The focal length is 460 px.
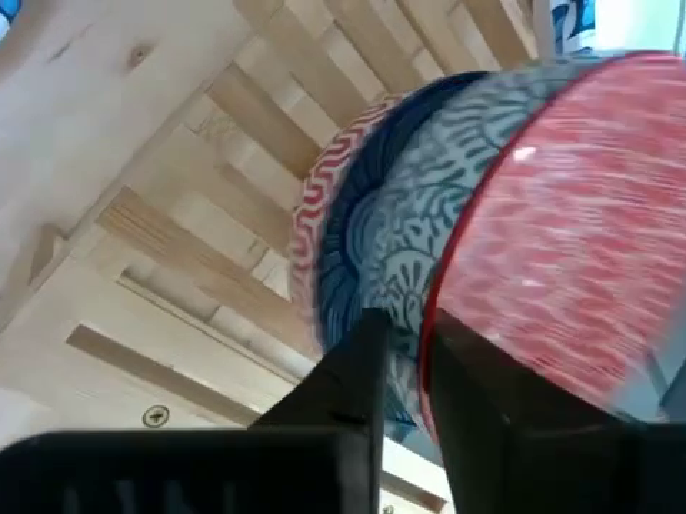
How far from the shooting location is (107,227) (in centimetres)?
15.2

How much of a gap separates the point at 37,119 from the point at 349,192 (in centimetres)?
24.0

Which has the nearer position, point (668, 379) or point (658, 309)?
point (658, 309)

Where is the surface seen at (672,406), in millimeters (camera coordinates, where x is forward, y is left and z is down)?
(2780, -2065, 937)

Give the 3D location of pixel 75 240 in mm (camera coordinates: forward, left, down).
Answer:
(152, 85, -5)

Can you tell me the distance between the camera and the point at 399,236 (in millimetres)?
110

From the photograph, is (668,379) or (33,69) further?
(668,379)

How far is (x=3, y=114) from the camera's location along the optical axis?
0.266m

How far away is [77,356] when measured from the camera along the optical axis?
0.157m

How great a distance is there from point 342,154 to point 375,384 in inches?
2.88

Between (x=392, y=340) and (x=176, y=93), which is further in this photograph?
(x=176, y=93)

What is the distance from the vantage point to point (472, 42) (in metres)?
0.204

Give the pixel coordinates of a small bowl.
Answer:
[560,214]

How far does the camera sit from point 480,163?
0.102 meters

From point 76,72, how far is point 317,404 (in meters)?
0.291

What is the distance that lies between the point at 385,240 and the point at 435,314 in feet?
0.084

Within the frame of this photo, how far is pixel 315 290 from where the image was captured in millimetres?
123

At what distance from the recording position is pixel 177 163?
158 mm
